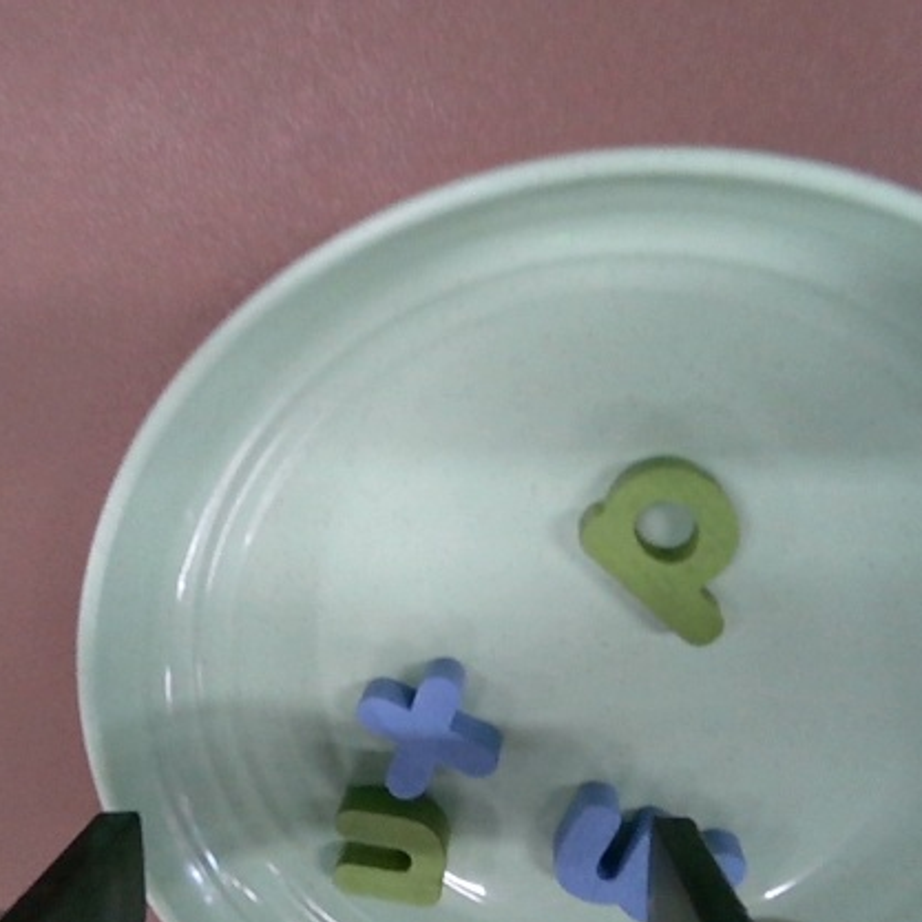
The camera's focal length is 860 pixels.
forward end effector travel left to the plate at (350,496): 0.6 centimeters
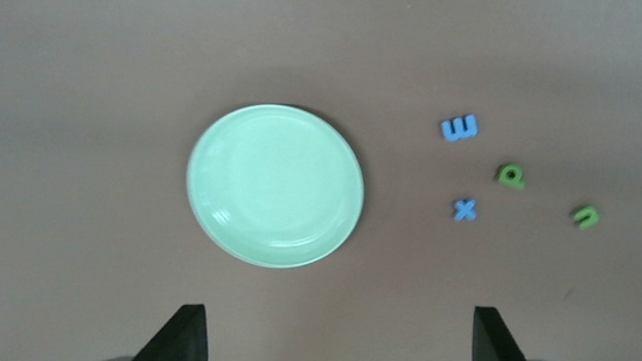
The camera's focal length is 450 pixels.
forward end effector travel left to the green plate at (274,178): 37.2 centimeters
